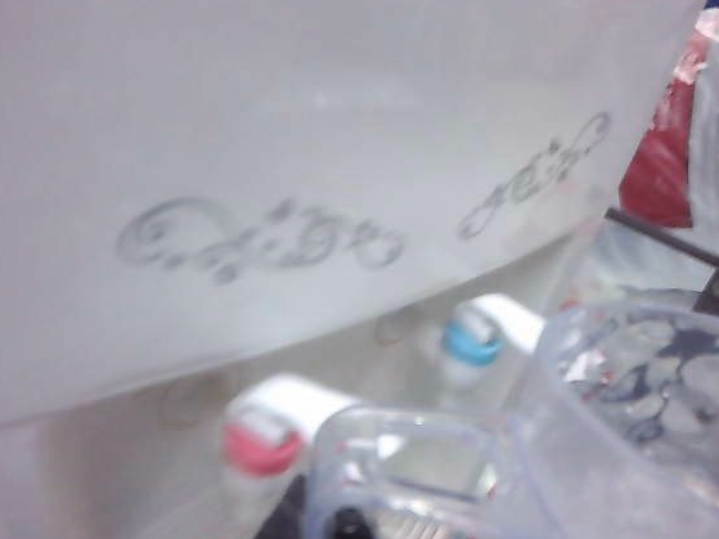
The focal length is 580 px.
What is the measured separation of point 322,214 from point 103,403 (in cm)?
7.2

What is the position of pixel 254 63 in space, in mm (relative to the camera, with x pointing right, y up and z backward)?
(-22, 43, -121)

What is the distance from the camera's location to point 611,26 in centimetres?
19.2

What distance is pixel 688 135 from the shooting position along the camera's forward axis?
1.411ft

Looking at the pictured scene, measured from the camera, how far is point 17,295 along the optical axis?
118 millimetres

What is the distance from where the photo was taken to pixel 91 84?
105mm

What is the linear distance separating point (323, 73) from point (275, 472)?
126mm

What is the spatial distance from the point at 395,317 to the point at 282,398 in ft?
0.38

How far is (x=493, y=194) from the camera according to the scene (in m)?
0.20

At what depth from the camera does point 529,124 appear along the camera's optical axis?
0.628 feet

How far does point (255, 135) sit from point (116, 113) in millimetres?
30

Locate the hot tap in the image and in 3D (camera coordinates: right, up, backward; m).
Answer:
(261, 430), at (-0.030, -0.050, -0.183)

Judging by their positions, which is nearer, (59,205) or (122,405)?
(59,205)

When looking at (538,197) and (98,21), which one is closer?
(98,21)

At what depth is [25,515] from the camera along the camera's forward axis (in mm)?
152

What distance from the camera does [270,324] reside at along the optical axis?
0.17 meters

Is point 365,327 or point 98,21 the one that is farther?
point 365,327

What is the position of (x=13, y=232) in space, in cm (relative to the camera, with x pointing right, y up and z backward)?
(-6.5, 0.7, -11.1)
